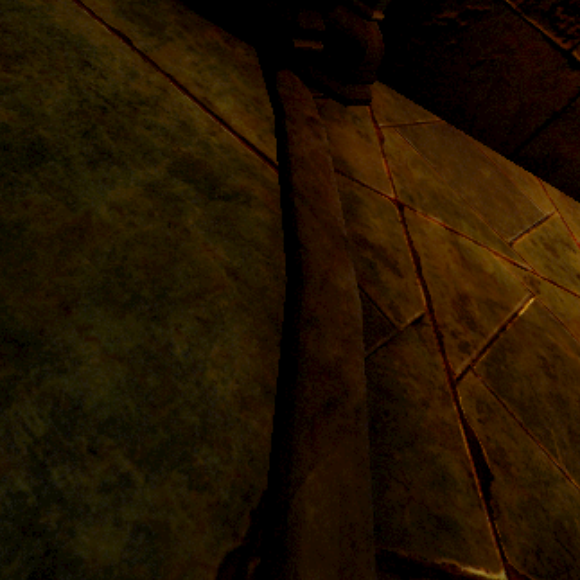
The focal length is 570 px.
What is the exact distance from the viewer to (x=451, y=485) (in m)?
1.20

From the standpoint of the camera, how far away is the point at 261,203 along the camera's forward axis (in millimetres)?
1287

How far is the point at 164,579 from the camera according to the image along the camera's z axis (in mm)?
704

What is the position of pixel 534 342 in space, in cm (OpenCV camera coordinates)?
(72, 14, 180)

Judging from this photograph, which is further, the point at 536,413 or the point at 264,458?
the point at 536,413

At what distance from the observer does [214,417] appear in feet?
2.88

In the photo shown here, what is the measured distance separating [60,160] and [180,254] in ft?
0.91

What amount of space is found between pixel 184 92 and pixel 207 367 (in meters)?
0.79

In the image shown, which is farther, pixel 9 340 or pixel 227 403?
pixel 227 403

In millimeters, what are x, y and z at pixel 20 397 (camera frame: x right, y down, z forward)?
(-341, 132, 718)

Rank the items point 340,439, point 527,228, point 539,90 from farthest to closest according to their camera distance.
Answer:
point 539,90 → point 527,228 → point 340,439

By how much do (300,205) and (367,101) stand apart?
1.10m

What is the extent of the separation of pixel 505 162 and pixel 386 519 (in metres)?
2.24

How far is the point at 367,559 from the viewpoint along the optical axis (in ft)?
2.79

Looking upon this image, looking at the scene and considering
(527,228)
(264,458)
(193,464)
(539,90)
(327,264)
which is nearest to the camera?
(193,464)

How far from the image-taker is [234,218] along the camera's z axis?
120cm

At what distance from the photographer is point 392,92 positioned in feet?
8.33

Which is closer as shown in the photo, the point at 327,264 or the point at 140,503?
the point at 140,503

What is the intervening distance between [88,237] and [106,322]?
165mm

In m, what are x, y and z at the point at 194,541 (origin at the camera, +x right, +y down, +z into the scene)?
(-0.12, 0.31, 0.75)

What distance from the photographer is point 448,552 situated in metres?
1.09

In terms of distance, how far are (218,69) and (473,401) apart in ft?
3.60

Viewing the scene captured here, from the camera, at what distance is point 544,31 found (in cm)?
241
